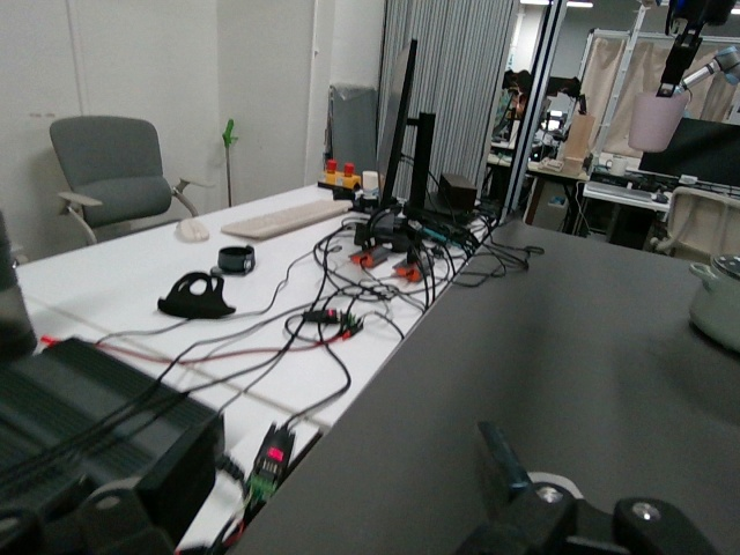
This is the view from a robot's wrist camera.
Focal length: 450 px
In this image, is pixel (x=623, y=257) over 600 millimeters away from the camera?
yes
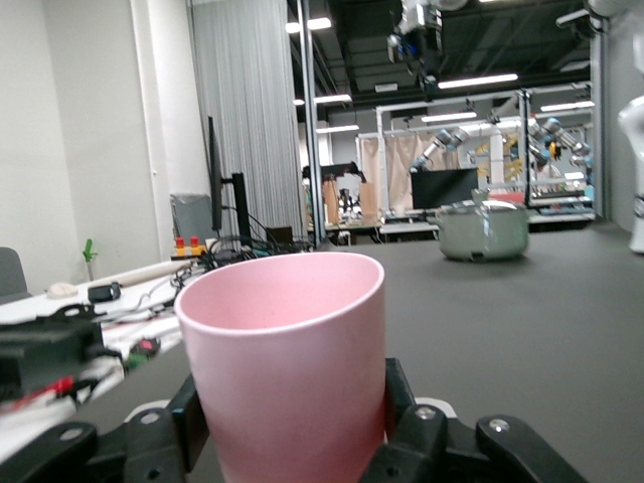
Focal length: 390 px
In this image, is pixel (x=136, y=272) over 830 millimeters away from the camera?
yes
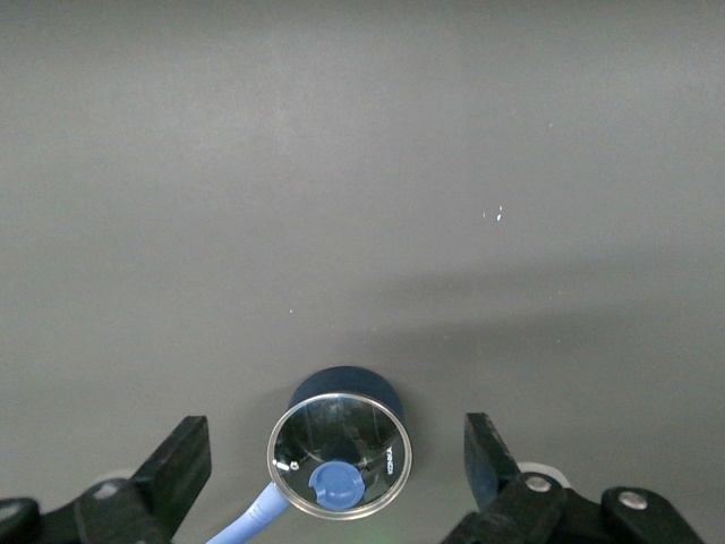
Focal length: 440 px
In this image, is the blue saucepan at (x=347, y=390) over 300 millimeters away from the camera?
yes
